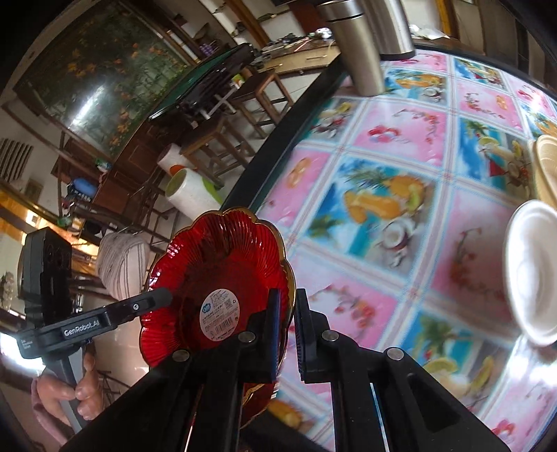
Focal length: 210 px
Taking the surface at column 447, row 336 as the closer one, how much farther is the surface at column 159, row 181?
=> About 2183 millimeters
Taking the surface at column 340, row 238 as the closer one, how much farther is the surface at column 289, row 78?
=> About 1734 millimeters
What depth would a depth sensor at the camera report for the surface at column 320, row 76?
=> About 370 millimeters
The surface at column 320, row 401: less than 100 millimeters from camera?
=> No
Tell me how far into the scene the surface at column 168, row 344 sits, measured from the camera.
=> About 150 millimeters
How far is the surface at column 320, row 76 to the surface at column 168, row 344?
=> About 535 millimeters
